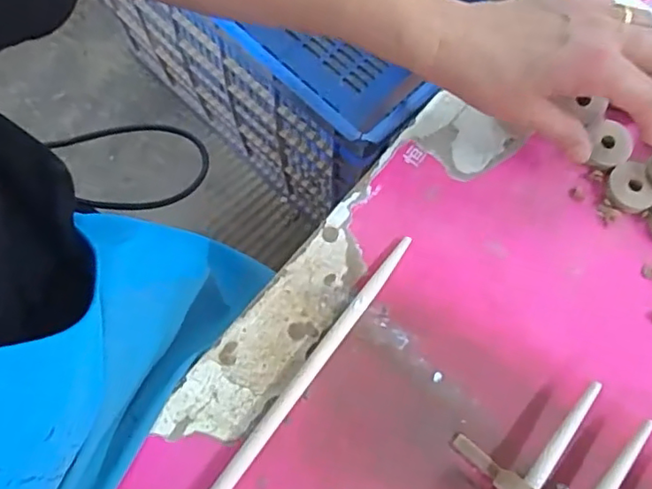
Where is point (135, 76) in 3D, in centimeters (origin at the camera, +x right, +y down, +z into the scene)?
(-37.8, -33.3, 119.1)

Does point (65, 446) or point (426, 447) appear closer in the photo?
point (65, 446)

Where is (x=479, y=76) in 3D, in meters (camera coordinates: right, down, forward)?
(0.087, -0.096, 0.344)

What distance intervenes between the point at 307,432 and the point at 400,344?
8.1 cm

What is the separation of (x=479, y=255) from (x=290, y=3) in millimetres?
196

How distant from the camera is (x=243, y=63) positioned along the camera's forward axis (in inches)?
31.77

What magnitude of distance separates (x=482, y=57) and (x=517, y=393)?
204mm

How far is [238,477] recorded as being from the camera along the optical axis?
0.35m

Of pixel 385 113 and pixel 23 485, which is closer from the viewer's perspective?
pixel 23 485

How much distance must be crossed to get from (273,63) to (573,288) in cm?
48.6

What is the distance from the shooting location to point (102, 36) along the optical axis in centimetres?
123.2

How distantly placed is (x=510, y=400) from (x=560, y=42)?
0.21 meters

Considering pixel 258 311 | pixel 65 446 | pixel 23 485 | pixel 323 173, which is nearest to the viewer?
pixel 23 485

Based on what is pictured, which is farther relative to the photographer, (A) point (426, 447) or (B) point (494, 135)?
(B) point (494, 135)

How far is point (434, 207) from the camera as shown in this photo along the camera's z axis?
0.41 meters

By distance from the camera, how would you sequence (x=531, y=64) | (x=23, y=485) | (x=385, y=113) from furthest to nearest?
(x=385, y=113) > (x=531, y=64) > (x=23, y=485)

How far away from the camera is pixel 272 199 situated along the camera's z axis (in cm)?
111.3

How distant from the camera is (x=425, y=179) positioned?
41.5 centimetres

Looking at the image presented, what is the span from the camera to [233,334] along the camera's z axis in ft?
1.24

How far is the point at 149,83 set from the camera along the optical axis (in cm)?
118.2

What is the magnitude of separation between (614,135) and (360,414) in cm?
26.0

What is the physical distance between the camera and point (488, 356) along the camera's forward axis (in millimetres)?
377

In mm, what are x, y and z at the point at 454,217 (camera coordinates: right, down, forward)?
(87, -18, 404)
